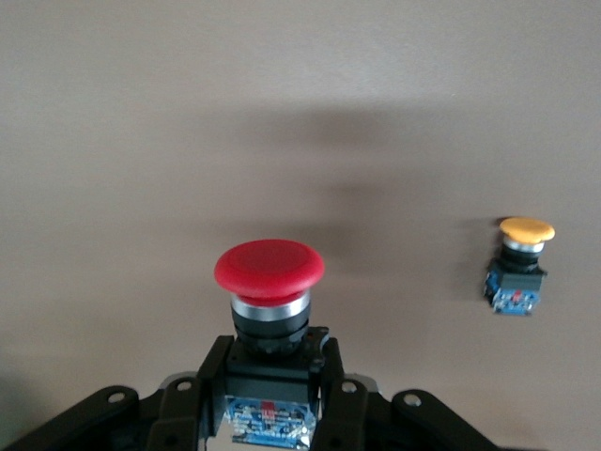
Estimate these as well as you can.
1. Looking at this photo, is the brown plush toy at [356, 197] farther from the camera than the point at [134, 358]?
I don't see a brown plush toy.
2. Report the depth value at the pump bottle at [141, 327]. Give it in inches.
I don't see the pump bottle anywhere in the frame.
3. distance from camera to the orange-capped button at [519, 265] in inches?
11.8 in
4. Determine whether the point at [556, 398] is positioned at a distance of less than 10 in from the camera.
no
5. how far between the point at [259, 424] and the point at [402, 322]
Give it in inches.
9.7 in
